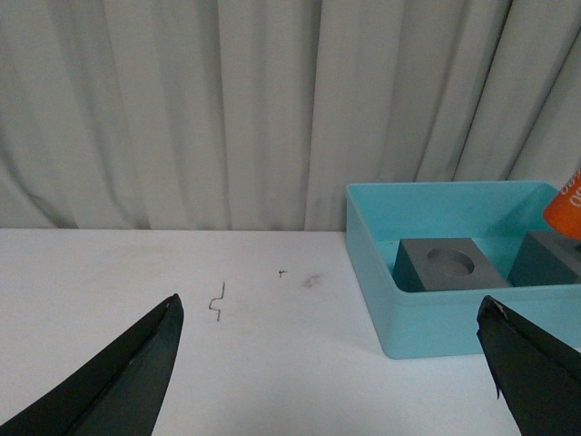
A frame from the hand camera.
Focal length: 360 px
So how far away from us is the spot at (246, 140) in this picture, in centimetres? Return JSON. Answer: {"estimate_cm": 50.7}
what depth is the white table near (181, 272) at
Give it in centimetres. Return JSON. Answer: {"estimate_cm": 51.3}
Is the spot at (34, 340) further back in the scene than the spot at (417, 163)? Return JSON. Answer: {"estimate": false}
